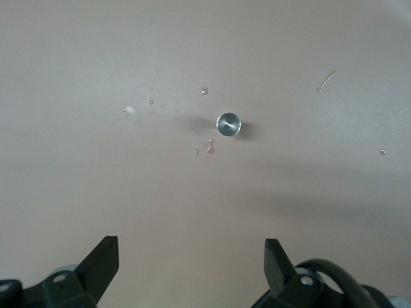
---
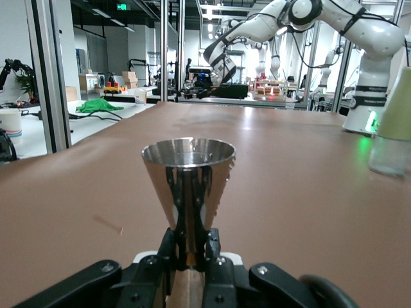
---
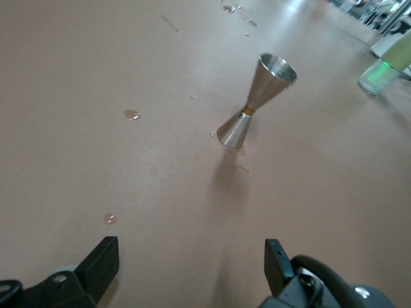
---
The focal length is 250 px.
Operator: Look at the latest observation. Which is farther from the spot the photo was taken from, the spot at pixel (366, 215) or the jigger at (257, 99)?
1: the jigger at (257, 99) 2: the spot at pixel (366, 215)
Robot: 2
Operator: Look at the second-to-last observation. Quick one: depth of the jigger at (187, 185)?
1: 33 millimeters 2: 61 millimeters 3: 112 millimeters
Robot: 3
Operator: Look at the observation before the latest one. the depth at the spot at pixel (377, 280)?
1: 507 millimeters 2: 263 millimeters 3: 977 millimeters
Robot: 2
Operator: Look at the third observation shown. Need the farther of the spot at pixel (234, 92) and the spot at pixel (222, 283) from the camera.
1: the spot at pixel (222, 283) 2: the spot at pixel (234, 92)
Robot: 2
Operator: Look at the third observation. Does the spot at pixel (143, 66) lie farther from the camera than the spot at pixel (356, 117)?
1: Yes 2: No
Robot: 2
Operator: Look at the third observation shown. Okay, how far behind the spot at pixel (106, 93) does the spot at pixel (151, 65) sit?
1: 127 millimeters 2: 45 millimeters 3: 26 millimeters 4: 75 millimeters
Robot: 4
